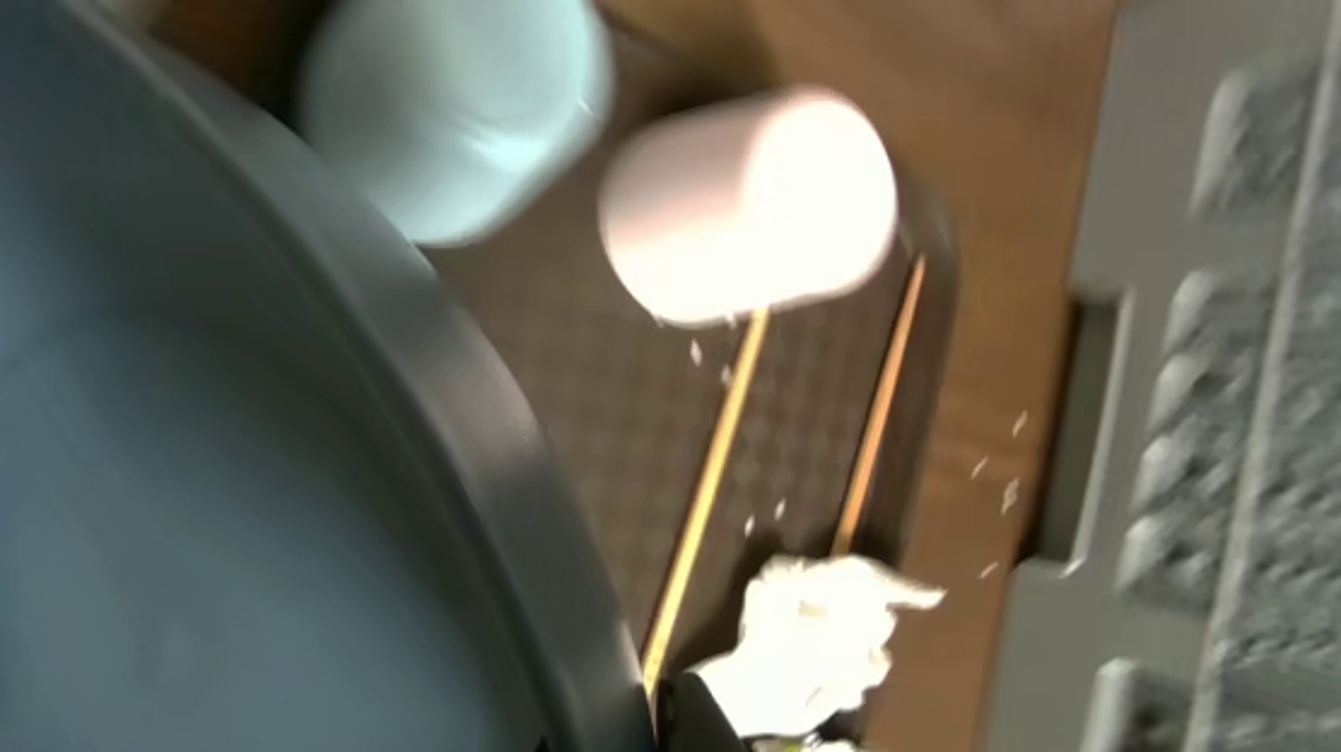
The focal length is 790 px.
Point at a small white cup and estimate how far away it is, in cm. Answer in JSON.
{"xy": [748, 191], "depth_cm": 22.8}
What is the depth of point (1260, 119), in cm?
35.7
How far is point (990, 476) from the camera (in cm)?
40.9
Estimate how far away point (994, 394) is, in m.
0.40
